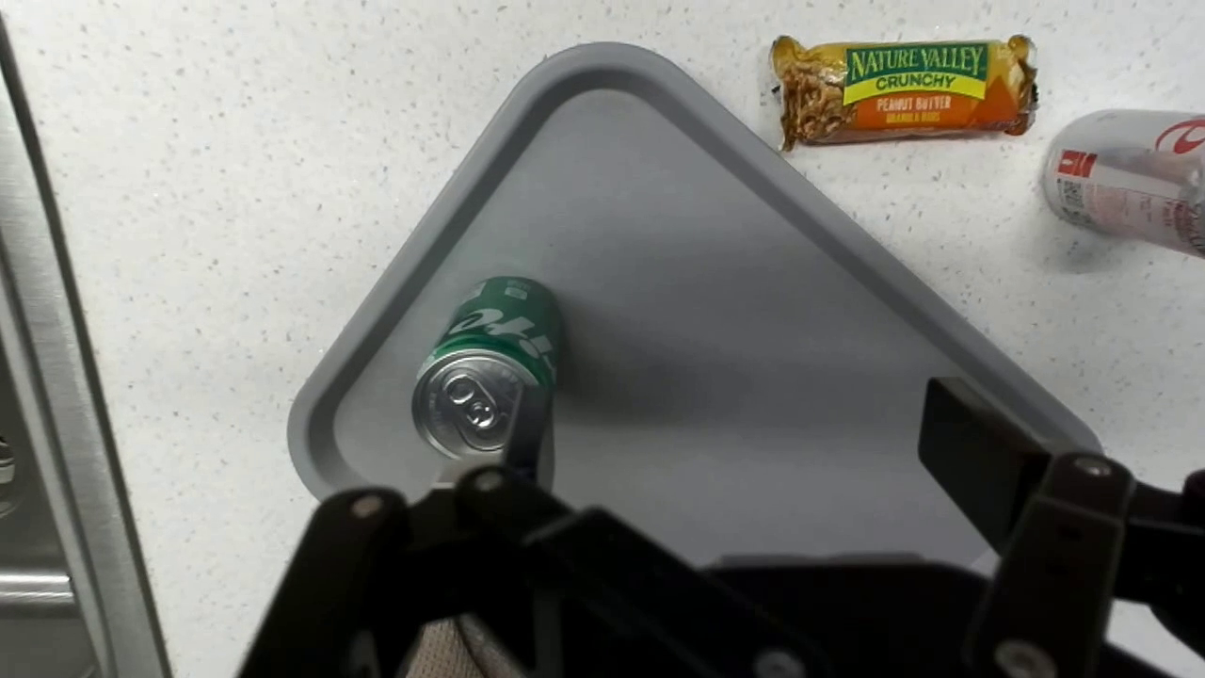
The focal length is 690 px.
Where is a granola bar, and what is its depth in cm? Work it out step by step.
Location: (905, 92)
Edge pixels: (782, 93), (1034, 77)
Apparent size = √((1034 − 782)² + (93 − 77)²) = 253 px
True size ≈ 11.8 cm
Distance = focal length × true size ÷ apparent size = 690 × 11.8 ÷ 253 = 32.2 cm
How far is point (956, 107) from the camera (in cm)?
32.0
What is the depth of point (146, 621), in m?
0.43
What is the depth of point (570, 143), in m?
0.34
